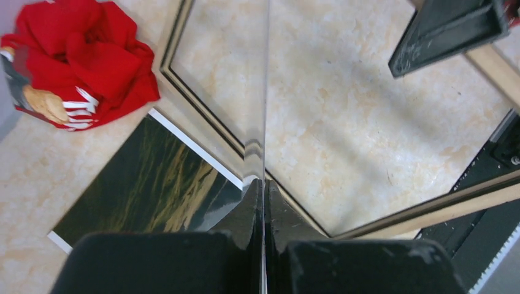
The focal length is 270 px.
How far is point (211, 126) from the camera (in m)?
0.480
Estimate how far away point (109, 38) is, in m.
0.450
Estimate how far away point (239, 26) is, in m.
0.490
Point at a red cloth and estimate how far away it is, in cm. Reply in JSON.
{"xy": [80, 50], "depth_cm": 41.4}
